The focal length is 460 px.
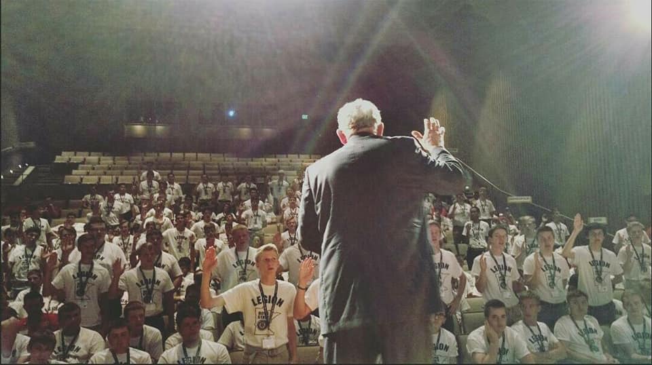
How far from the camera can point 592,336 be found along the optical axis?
3.38 metres

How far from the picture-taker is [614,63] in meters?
3.20

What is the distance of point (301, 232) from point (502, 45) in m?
5.07

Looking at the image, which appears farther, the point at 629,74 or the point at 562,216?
the point at 562,216

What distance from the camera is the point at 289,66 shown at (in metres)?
9.84

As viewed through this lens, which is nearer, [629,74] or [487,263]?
[629,74]

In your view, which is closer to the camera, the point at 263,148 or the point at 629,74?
the point at 629,74

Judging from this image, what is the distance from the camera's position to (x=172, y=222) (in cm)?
625

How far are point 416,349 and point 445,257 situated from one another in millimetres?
2700

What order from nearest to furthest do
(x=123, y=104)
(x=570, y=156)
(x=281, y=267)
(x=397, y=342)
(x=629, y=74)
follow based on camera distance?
(x=397, y=342) → (x=629, y=74) → (x=281, y=267) → (x=570, y=156) → (x=123, y=104)

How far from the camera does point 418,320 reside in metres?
1.32

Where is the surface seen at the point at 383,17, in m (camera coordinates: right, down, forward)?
(0.72, -2.07, 5.70)

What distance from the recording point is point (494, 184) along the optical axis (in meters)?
5.43

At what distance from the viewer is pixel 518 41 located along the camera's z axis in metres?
5.09

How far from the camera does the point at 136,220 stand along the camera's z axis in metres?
6.53

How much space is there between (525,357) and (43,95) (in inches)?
186

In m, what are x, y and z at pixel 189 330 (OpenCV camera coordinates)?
(-0.91, 0.99, 3.05)

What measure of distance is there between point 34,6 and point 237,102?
29.6 ft

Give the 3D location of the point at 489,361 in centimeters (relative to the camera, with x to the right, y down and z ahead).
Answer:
(106, 116, 295)

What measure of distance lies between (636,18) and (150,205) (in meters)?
6.45

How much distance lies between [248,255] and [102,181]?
217 inches

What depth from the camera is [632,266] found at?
3504mm

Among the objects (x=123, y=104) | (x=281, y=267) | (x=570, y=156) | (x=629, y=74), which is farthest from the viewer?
(x=123, y=104)
